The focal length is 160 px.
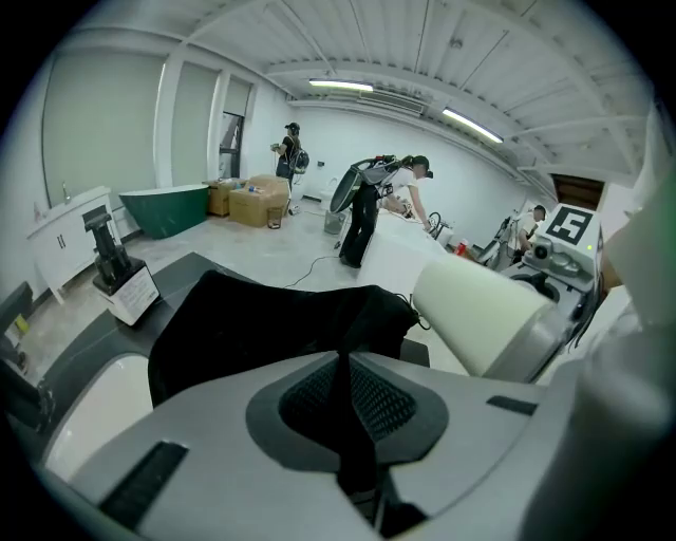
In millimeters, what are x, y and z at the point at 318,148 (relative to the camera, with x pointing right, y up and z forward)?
(-578, 3184, 3466)

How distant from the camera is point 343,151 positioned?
3386 millimetres

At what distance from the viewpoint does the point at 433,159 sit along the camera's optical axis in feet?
9.612

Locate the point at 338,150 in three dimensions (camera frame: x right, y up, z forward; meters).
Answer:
(-0.063, 3.035, 3.401)

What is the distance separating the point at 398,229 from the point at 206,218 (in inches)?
109.31

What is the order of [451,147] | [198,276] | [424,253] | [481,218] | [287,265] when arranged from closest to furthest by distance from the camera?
[198,276]
[424,253]
[287,265]
[451,147]
[481,218]

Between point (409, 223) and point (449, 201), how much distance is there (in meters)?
2.415

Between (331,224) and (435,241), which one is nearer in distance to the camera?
(435,241)

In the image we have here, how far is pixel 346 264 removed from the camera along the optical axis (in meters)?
1.853

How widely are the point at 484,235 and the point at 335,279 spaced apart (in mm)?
4387

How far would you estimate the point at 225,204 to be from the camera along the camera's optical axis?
203.0 centimetres

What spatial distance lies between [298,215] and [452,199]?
3.623 m

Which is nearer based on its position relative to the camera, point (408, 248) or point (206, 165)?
point (408, 248)

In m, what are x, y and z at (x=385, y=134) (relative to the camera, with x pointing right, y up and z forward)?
(1.016, 3.200, 2.952)

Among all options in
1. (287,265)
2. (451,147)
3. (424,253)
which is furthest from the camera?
(451,147)

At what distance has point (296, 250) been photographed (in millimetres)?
1834

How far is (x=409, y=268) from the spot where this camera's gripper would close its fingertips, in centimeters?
135.1

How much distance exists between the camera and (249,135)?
2451mm

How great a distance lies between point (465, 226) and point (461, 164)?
1.551 meters

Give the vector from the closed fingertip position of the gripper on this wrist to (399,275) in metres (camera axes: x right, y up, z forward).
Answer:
(0.516, 0.030, 1.267)

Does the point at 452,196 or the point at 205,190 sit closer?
the point at 205,190

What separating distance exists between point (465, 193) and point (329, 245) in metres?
3.659

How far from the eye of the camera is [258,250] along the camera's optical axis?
165.5 cm

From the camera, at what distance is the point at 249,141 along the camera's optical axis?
8.297 feet

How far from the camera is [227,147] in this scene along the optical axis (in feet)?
7.702

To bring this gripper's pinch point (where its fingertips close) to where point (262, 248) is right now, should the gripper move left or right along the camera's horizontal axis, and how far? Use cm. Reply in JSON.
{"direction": "left", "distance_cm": 90.4}
